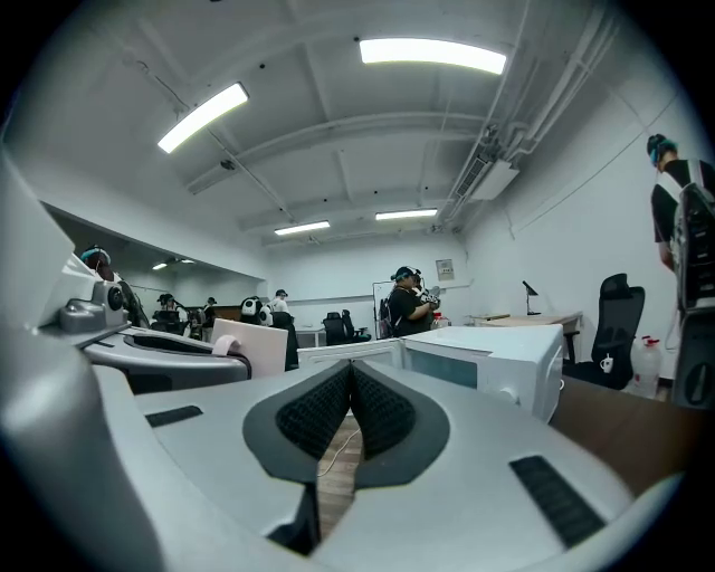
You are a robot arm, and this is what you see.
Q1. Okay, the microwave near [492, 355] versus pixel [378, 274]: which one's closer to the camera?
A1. the microwave near [492, 355]

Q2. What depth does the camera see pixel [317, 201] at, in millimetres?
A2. 3464 millimetres

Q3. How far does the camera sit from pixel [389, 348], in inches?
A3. 22.0 inches

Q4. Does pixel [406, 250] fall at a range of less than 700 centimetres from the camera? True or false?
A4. true

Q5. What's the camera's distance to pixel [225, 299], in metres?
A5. 4.236 metres

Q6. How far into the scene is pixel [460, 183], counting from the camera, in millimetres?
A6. 2365 millimetres

